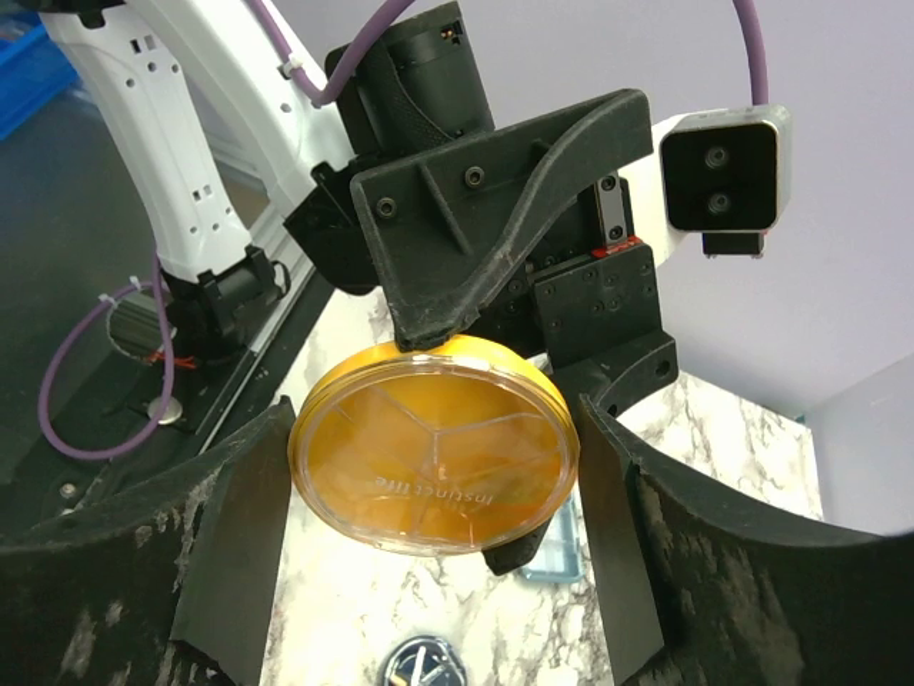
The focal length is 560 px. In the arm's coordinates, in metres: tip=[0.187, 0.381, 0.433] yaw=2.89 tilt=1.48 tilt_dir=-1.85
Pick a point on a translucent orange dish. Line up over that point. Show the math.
Translucent orange dish: pixel (439, 450)
Where the gripper would land: (437, 420)
Gap right in the image: about 0.000 m
Gap up in the image: about -0.009 m
Image right, in the arm's axes = (cos(yaw), sin(yaw)) = (cos(2.89), sin(2.89)) = (-0.969, 0.249)
Image up, in the arm's axes = (-sin(yaw), cos(yaw)) = (-0.249, -0.969)
Move = gap right * image right + gap up * image up = 0.000 * (-0.969, 0.249) + (-0.009) * (-0.249, -0.969) = (0.002, 0.009) m
Target = tip + move = (0.187, 0.381) + (0.002, 0.009) = (0.189, 0.390) m
Length of the move = sqrt(0.002^2 + 0.009^2) = 0.009 m
Already lined up (within 0.02 m)? 0.009 < 0.02, so yes
